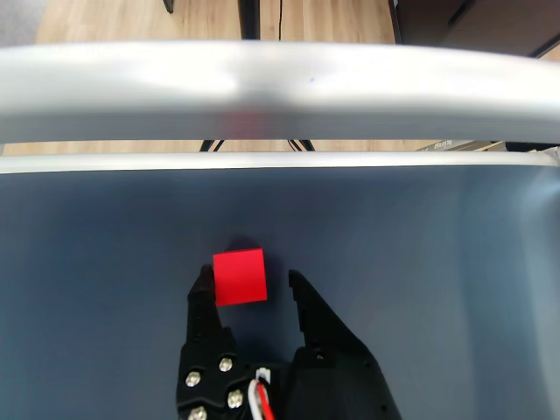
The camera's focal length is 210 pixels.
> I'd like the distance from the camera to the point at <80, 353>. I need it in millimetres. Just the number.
144
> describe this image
A wrist camera looks down past a black gripper at a red block over a dark blue-grey surface, with a shiny silver bar and wood flooring beyond.
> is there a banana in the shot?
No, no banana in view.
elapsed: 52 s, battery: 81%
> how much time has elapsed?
52 s
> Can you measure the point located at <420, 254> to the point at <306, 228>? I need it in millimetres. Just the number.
91
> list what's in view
A red block, a black gripper with two fingers, a dark blue-grey surface, a silver rail and a light wood floor.
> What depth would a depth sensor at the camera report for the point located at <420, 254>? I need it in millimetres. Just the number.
167
